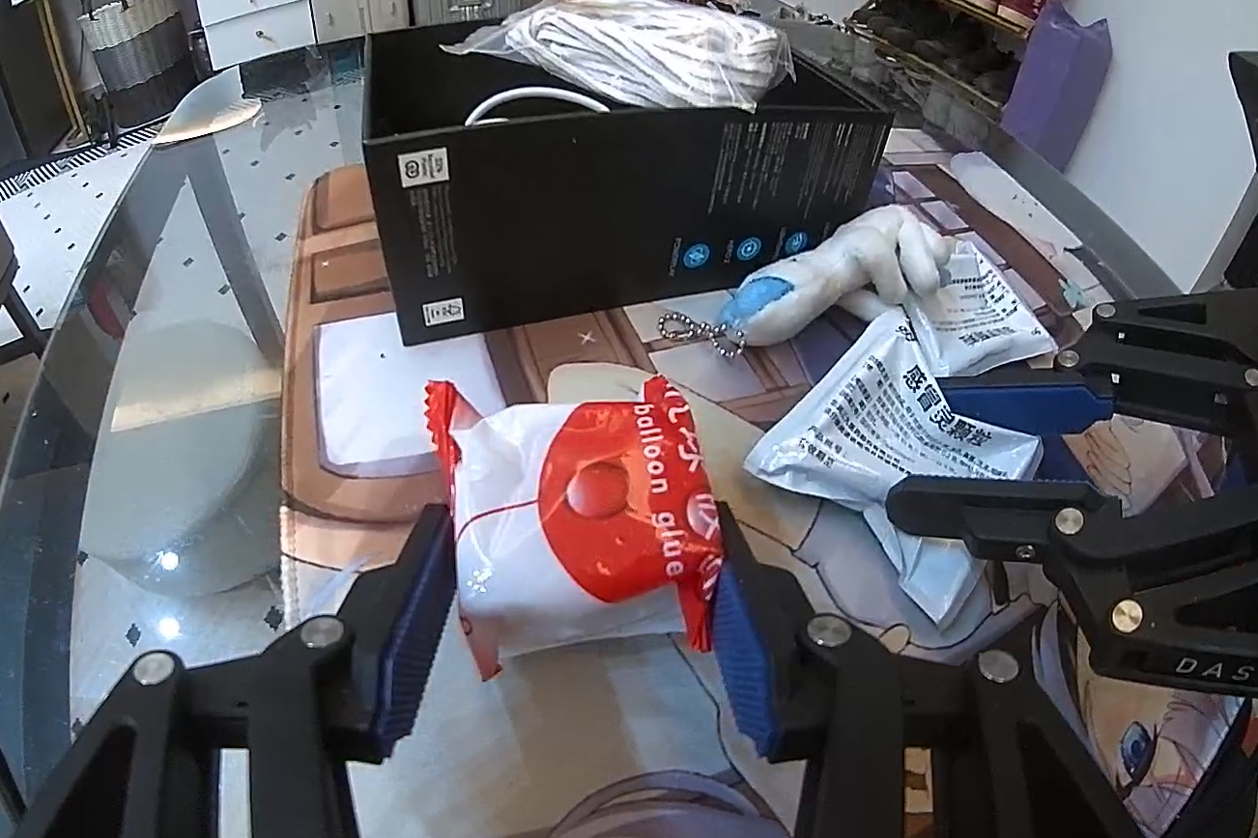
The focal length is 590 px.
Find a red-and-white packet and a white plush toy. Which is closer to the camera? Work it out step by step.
Red-and-white packet: pixel (584, 513), depth ~ 10.8 cm
White plush toy: pixel (884, 255), depth ~ 17.8 cm
Compare the depths: 10.8 < 17.8
Closer to the camera: red-and-white packet
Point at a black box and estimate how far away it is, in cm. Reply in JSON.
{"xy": [552, 211], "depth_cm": 16.8}
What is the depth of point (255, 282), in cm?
21.6
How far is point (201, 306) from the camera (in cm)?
20.7
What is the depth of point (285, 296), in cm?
20.9
